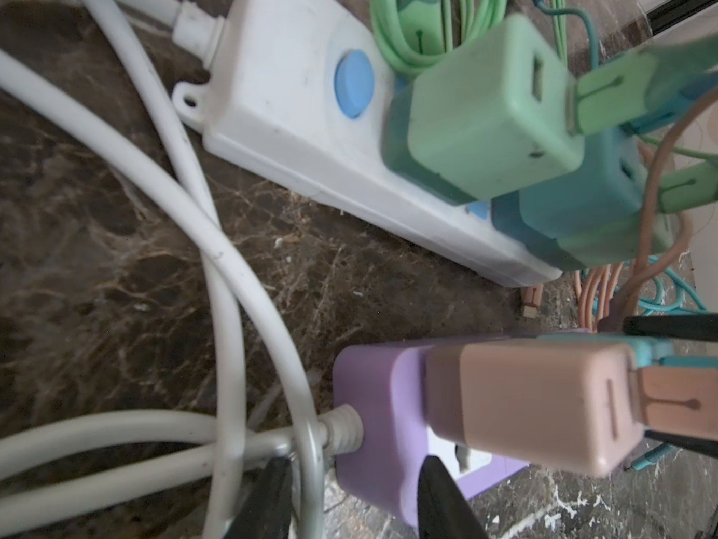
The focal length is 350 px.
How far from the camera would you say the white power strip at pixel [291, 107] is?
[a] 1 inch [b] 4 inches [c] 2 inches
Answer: [b]
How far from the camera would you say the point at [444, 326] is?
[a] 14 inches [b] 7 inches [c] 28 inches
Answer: [b]
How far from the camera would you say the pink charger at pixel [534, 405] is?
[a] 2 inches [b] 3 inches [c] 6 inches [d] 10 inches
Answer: [b]
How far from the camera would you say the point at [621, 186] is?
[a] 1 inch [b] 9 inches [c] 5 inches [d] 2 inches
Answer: [c]
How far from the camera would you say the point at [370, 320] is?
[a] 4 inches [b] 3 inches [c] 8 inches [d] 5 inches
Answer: [d]
